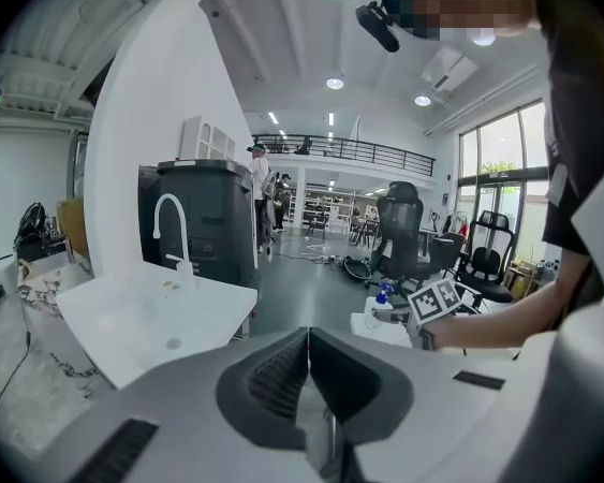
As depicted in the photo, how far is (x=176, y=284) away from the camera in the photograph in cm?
53.2

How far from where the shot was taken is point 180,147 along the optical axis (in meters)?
1.645

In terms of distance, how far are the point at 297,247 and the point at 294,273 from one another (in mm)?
1335

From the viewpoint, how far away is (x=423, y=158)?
16.577 feet

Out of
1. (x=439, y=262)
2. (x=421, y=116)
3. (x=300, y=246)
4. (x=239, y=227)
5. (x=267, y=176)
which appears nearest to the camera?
(x=239, y=227)

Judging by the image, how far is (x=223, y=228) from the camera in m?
0.857

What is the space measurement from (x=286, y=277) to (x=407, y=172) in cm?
609.4

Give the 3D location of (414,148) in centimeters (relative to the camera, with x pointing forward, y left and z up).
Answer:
(505.6, -434.5, 365.7)

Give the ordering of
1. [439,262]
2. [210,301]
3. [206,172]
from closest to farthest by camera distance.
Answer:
[210,301], [206,172], [439,262]

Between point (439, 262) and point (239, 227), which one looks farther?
point (439, 262)

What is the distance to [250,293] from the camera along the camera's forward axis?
0.556m

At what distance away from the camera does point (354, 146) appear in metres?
5.663

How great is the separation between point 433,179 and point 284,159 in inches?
227.10

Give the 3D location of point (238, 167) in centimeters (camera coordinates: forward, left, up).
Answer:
(85.0, 36.0, 42.1)

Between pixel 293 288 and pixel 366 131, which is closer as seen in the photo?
pixel 293 288

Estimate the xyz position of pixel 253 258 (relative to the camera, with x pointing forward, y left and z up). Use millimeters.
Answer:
(1244, 381, -130)

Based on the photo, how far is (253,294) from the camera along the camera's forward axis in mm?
560

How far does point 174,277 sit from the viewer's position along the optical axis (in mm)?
576

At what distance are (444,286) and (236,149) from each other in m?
3.389

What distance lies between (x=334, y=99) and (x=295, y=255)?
6.250 meters

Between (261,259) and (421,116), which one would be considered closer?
(261,259)

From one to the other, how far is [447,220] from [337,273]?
457.6 cm

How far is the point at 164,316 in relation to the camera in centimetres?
37.5
